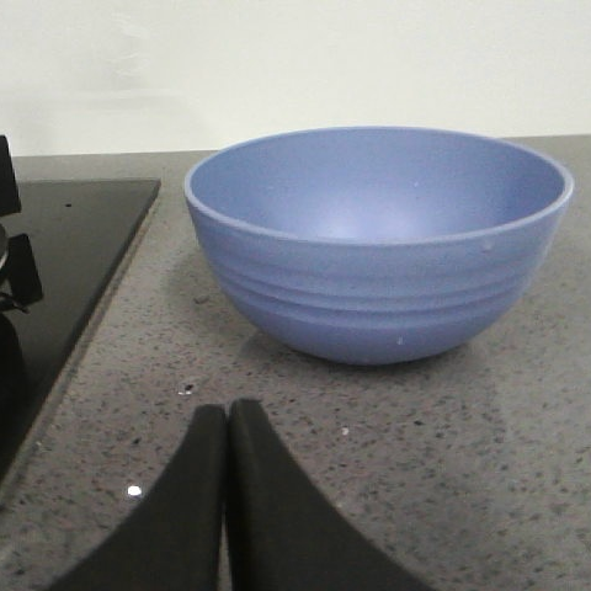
<question>Does the blue bowl near x=369, y=245 have a width larger than 8 centimeters? Reply YES or NO.</question>
<answer>YES.</answer>
<question>At what distance from the camera does the blue bowl near x=369, y=245 appear?</question>
<answer>18.2 centimeters.</answer>
